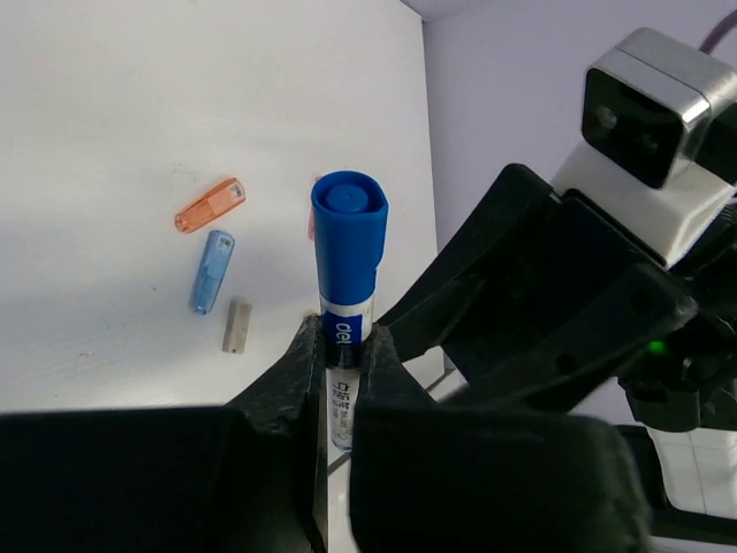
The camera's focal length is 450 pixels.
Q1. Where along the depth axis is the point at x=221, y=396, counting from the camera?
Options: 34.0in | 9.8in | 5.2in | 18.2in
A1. 18.2in

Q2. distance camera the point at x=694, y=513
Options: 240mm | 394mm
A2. 394mm

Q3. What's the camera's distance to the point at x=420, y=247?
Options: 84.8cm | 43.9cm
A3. 84.8cm

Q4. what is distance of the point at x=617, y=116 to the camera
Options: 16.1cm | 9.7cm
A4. 16.1cm

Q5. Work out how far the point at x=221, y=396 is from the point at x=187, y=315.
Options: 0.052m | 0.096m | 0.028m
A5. 0.096m

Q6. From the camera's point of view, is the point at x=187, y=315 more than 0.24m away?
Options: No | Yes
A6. Yes

